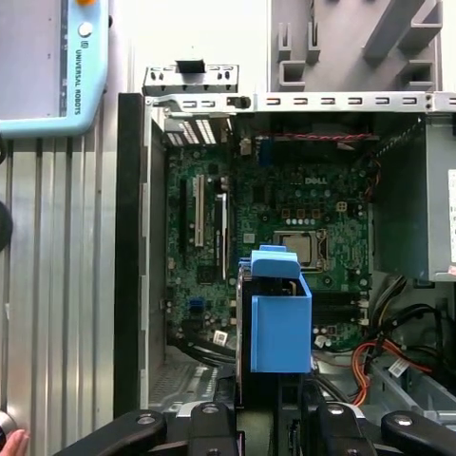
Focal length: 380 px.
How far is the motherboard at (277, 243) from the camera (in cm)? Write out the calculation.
Actual span ≈ 24.3 cm
Opposite edges: (168, 243), (369, 244)
Span in the image = √((369 − 168)² + (244 − 243)²) = 201 px
Depth = focal length × actual span / span in the image = 380 × 24.3 / 201 = 45.9 cm
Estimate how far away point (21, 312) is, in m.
0.479
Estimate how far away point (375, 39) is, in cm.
43.5
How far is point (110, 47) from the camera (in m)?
0.490
